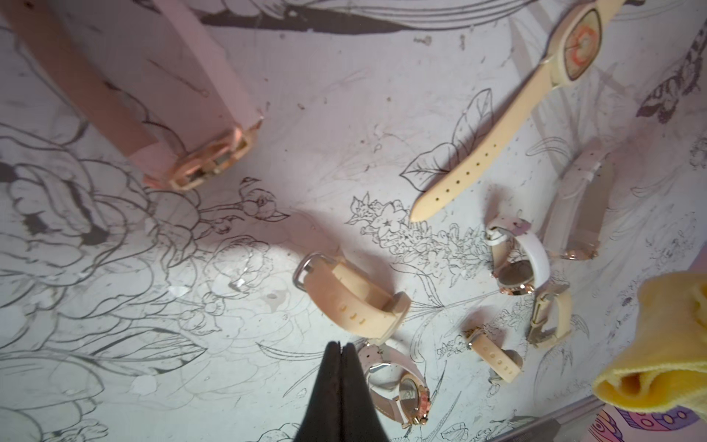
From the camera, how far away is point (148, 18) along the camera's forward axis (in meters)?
0.08

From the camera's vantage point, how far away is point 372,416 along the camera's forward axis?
0.06m

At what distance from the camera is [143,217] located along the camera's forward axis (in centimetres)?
9.6

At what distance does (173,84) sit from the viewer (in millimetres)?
85

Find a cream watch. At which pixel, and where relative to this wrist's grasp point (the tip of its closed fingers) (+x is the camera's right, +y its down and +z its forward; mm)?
(355, 302), offset (6, -17, 9)

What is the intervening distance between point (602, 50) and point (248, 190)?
0.23 meters

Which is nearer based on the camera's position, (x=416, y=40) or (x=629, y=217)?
(x=416, y=40)

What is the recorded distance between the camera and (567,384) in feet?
1.23

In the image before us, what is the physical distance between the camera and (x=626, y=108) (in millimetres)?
188

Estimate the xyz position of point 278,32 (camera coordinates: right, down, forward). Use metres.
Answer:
(-0.023, -0.063, 0.091)

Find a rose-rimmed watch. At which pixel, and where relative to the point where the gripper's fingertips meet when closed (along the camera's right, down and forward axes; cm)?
(402, 383), offset (4.8, 7.3, 10.1)

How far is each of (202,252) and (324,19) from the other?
4.03 inches

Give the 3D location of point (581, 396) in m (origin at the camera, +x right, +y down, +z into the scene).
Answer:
(0.417, 0.292, 0.430)

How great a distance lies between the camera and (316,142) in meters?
0.11

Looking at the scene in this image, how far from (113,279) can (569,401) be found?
0.62 meters

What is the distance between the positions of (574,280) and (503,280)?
5.92 inches

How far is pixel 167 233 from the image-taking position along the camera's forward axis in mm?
101

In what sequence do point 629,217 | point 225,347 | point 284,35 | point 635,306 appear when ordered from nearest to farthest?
1. point 284,35
2. point 225,347
3. point 629,217
4. point 635,306

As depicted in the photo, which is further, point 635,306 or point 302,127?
point 635,306
